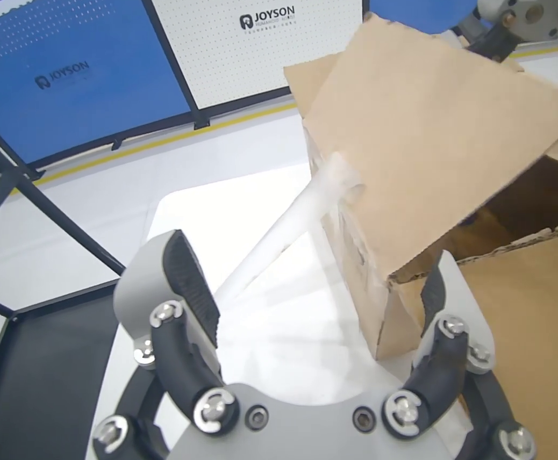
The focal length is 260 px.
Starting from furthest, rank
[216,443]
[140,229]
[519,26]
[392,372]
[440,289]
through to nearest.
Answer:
[140,229], [392,372], [519,26], [440,289], [216,443]

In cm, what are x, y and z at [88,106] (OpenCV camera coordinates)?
(-148.9, -96.9, 211.0)

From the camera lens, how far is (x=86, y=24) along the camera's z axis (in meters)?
1.76

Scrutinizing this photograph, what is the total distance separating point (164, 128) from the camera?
7.660 ft

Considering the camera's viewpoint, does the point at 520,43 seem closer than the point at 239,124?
Yes

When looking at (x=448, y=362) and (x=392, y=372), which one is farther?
(x=392, y=372)

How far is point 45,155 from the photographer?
230.9 cm

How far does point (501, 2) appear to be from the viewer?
0.13 meters

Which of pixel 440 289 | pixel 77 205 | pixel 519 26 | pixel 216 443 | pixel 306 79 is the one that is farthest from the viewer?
pixel 77 205

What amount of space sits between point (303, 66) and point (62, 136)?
266.9cm

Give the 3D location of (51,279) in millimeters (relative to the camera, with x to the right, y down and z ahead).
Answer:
(-1186, 256, 1394)

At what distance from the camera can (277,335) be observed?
0.30 meters

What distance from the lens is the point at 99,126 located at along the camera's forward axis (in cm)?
223.4

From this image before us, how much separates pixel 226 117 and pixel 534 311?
2511 mm

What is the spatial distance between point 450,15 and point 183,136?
7.972ft

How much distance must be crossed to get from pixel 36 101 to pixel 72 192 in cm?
73.4

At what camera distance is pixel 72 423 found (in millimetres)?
485

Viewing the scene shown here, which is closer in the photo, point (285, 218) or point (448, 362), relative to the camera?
point (448, 362)

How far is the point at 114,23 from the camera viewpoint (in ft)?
5.86

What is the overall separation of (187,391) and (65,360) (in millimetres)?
742

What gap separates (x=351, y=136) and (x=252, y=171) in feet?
4.97

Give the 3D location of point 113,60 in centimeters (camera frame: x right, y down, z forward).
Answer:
(-120.3, -122.6, 193.3)

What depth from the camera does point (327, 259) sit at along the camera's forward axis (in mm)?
356
